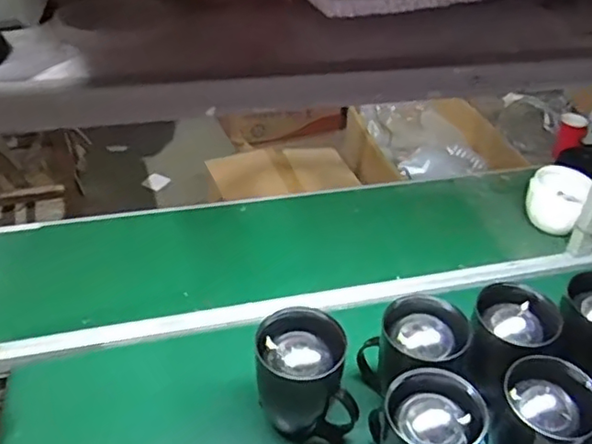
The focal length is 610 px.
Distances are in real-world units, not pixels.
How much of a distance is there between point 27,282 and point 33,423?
1.478 ft

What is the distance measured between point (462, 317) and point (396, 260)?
0.458 meters

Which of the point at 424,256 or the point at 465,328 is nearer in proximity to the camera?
the point at 465,328

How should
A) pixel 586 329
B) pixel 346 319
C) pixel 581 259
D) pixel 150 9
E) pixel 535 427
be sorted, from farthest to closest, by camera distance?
pixel 581 259 > pixel 346 319 > pixel 586 329 > pixel 535 427 > pixel 150 9

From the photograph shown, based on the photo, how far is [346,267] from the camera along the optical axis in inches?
53.79

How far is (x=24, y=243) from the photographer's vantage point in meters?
1.296

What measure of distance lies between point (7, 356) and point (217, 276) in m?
0.447

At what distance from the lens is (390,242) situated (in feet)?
4.536

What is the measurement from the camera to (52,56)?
0.327 meters

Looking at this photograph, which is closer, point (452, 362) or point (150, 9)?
point (150, 9)

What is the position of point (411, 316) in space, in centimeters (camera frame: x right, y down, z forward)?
(17.3, 14.2, 90.3)

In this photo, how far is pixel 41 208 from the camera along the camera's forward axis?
8.952 feet

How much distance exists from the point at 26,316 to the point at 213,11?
111.5cm

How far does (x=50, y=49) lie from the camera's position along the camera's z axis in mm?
330

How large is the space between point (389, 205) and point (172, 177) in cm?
167.0

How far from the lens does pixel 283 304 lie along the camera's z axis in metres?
1.172

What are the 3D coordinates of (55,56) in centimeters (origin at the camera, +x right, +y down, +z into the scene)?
(-12.3, -8.5, 32.7)

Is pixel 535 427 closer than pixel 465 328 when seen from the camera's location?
Yes

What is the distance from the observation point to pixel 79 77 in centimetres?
30.4

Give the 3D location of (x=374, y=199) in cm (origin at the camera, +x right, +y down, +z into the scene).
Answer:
(18.4, -5.2, 141.7)

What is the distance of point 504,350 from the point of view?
0.877m

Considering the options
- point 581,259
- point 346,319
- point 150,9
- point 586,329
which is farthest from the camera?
point 581,259

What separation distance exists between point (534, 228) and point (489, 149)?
624 mm
